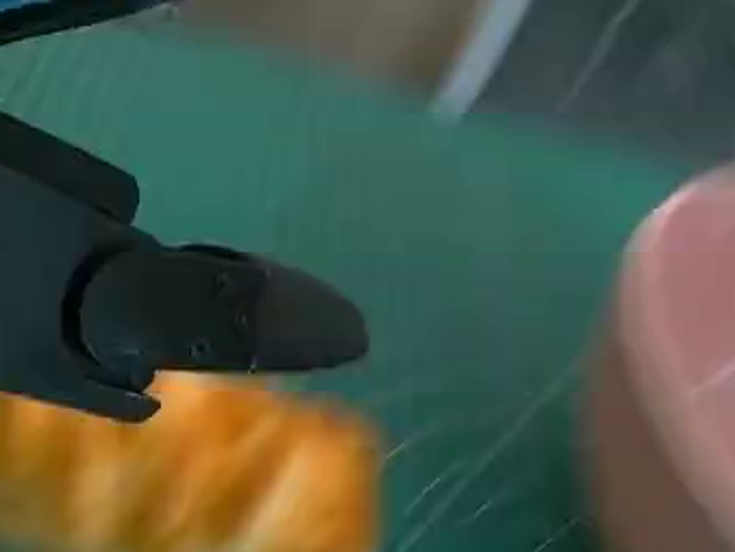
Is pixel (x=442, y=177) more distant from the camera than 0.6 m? No
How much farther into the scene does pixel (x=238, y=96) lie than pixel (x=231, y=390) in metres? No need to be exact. by 0.14 m
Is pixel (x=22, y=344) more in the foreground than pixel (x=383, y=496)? Yes
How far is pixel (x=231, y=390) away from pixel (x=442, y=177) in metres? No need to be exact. Looks like 0.19 m.
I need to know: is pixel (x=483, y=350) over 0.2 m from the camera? Yes
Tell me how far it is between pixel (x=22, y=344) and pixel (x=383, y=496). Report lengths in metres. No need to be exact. I'd say 0.21 m.
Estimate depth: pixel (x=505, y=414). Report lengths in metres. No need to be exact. 0.32 m from the camera.
